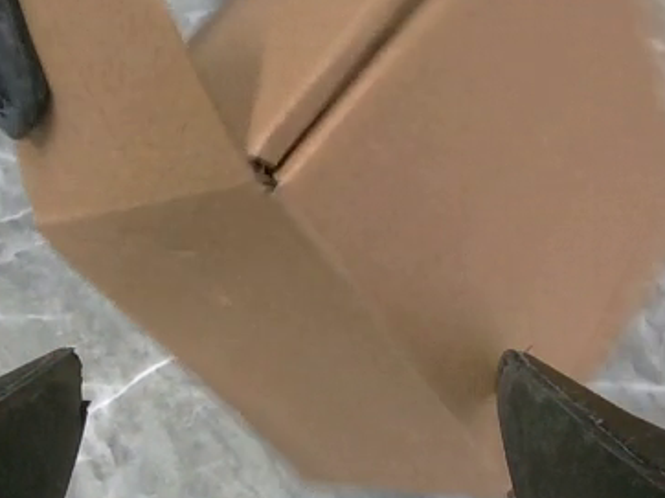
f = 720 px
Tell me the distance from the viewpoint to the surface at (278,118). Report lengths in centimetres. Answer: about 10.3 cm
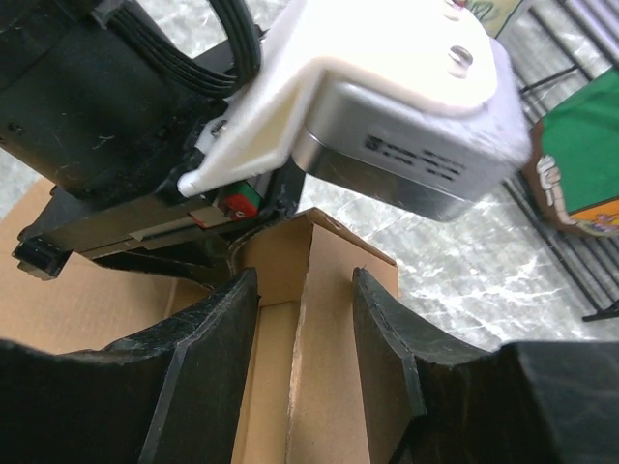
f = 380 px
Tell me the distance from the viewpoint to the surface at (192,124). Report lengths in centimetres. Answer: about 10.2 cm
